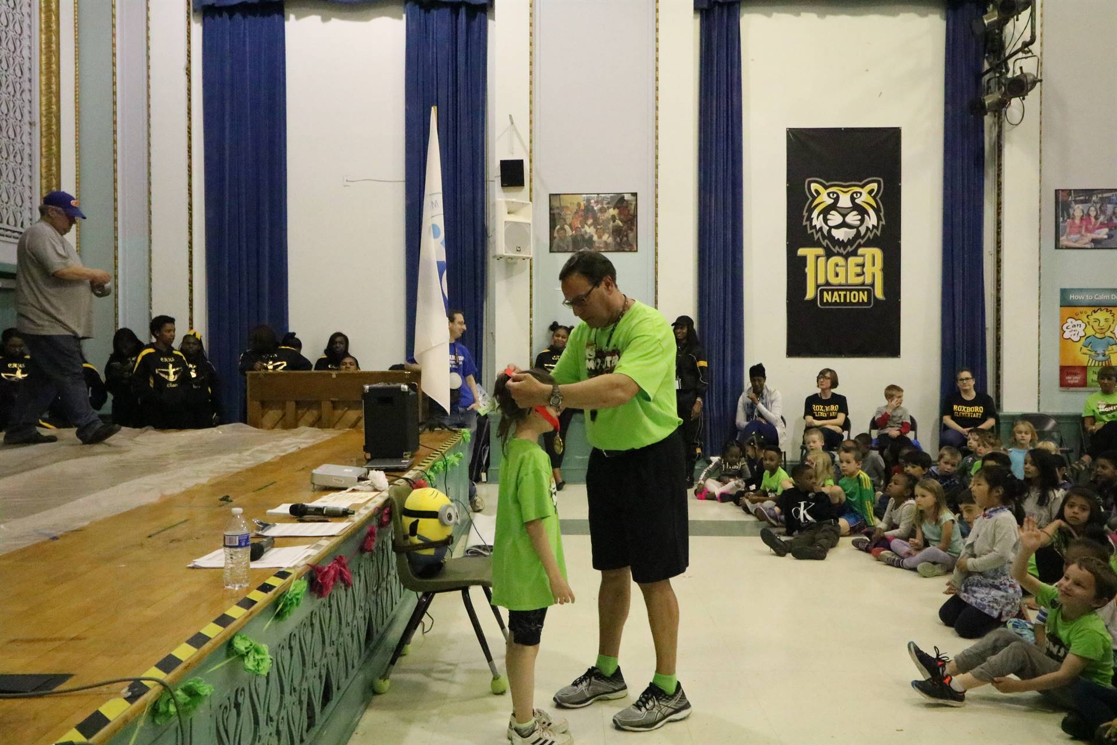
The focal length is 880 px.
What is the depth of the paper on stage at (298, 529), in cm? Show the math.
Edges: (260, 530), (345, 528)
Physical size across the view ~ 25.7 cm
Size in pixels = sqrt((345 - 260)**2 + (530 - 528)**2) = 85 px
Depth = focal length * physical size / size in pixels = 880 * 25.7 / 85 = 266.1 cm
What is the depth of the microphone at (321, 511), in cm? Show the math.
Edges: (288, 510), (354, 510)
Physical size across the view ~ 21.2 cm
Size in pixels = 354 - 288 = 66 px
Depth = focal length * physical size / size in pixels = 880 * 21.2 / 66 = 282.7 cm
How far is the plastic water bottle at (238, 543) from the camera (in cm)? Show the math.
Edges: (237, 507), (236, 590)
Physical size across the view ~ 19.4 cm
Size in pixels = sqrt((237 - 236)**2 + (590 - 507)**2) = 83 px
Depth = focal length * physical size / size in pixels = 880 * 19.4 / 83 = 205.7 cm
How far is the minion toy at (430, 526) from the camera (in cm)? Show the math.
Edges: (437, 488), (414, 575)
Physical size across the view ~ 32.2 cm
Size in pixels = sqrt((437 - 414)**2 + (575 - 488)**2) = 90 px
Depth = focal length * physical size / size in pixels = 880 * 32.2 / 90 = 314.8 cm
